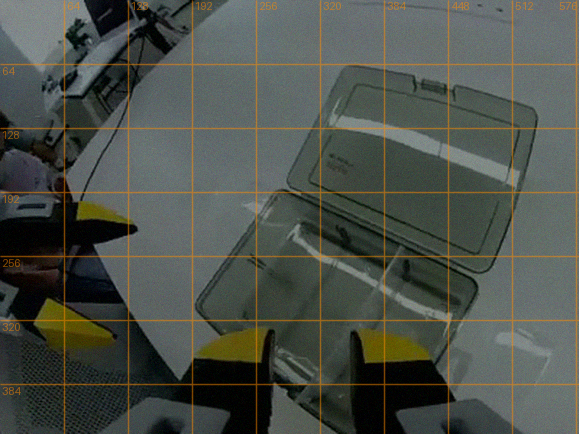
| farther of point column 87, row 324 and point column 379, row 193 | Point column 379, row 193. |
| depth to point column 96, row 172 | 520 mm. |
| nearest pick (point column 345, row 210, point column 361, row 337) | Point column 361, row 337. |
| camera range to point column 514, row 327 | 160 mm. |
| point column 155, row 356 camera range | 281 mm. |
